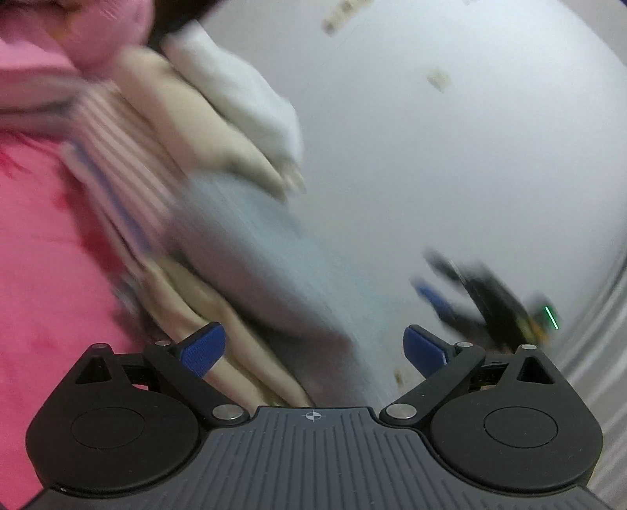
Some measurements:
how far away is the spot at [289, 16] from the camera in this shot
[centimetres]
123.1 cm.
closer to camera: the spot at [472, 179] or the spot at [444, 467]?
The spot at [444, 467].
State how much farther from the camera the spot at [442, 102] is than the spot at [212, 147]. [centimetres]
86.5 cm.
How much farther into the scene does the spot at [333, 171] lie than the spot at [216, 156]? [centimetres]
103.7 cm.
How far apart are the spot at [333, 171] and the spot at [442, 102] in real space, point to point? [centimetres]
59.1 cm.
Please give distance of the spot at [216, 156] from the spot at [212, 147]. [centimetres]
0.9 cm.
